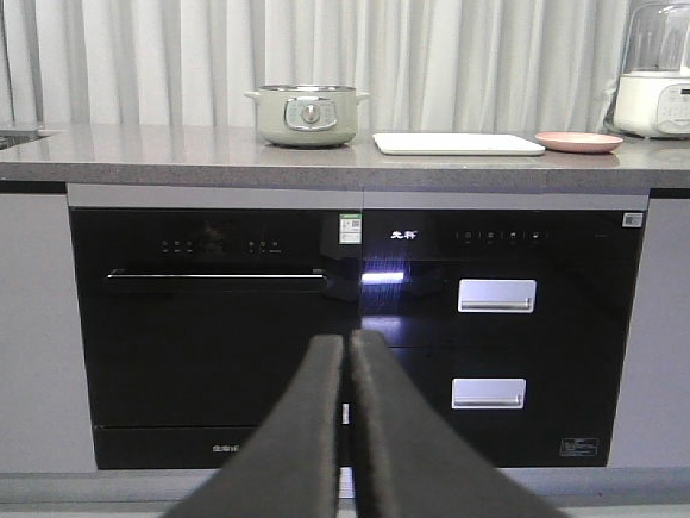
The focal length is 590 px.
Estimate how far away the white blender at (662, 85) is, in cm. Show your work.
True size ≈ 36.8 cm
Edges: (659, 136), (669, 2)
Size in the image = √((669 - 659)² + (136 - 2)²) = 134 px
Distance from the camera = focal length · true size / size in the image = 590 · 36.8 / 134 = 162.0 cm
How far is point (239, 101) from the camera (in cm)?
176.1
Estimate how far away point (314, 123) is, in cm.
133.4
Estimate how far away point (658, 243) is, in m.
1.246
